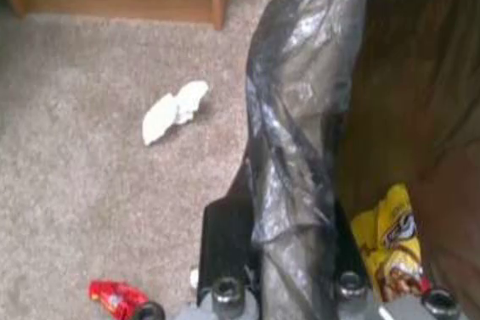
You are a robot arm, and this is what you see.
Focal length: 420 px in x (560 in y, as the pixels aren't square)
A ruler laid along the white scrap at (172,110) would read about 11.1 cm.
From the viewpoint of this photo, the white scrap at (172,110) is 64.7 cm away.
